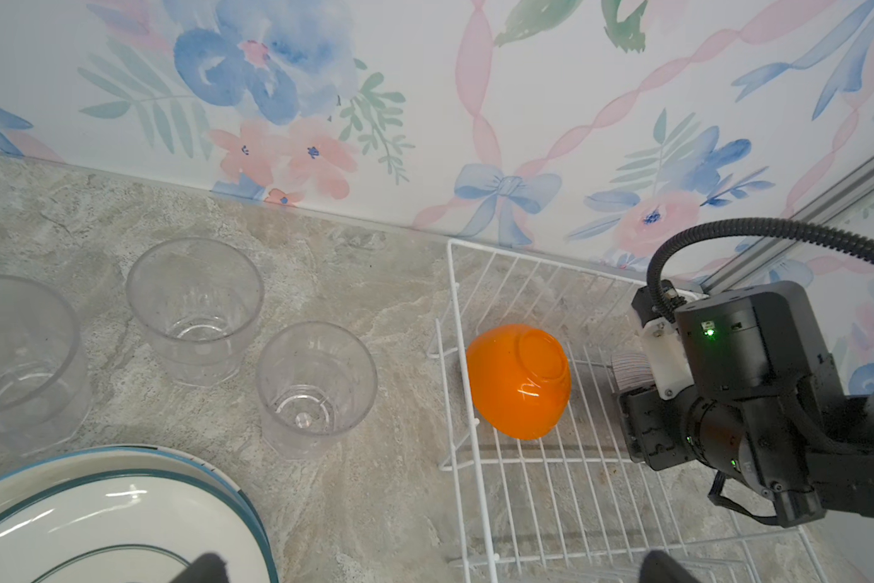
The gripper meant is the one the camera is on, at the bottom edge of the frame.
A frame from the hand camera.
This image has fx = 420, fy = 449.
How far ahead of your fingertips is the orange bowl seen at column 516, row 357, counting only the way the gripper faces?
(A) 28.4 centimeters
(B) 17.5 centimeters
A
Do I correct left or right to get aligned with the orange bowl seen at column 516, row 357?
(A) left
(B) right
B
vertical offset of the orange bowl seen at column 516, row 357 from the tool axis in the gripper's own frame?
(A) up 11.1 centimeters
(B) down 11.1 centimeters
B
